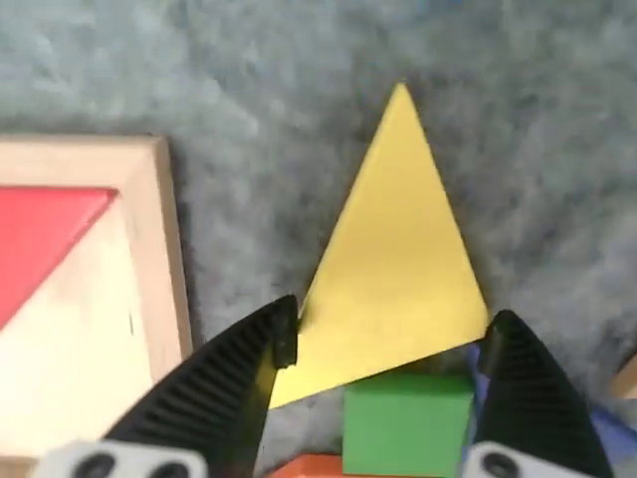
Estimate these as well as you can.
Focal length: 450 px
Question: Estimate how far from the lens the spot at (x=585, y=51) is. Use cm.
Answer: Approximately 9.8 centimetres.

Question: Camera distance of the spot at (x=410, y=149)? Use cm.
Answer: The camera is 10.1 centimetres from the spot at (x=410, y=149).

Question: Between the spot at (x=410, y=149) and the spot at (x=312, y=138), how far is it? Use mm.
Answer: It comes to 24 millimetres.

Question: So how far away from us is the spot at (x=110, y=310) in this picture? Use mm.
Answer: Estimated at 126 millimetres.

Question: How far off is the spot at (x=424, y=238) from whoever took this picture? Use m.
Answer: About 0.110 metres.

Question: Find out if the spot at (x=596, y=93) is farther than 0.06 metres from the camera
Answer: yes

